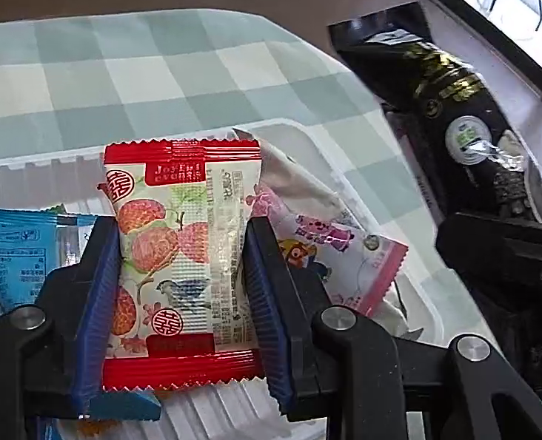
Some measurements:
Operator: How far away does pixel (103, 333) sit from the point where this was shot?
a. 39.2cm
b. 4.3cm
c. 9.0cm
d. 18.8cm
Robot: c
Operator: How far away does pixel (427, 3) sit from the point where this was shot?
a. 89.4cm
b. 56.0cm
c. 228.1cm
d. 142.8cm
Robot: c
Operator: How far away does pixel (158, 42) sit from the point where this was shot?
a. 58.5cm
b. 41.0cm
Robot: b
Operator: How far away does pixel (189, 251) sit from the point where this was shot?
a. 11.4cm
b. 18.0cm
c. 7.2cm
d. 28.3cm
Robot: a
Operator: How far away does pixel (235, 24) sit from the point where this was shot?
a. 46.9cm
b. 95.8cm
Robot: a
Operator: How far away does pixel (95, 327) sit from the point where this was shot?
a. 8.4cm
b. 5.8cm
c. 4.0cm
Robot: a
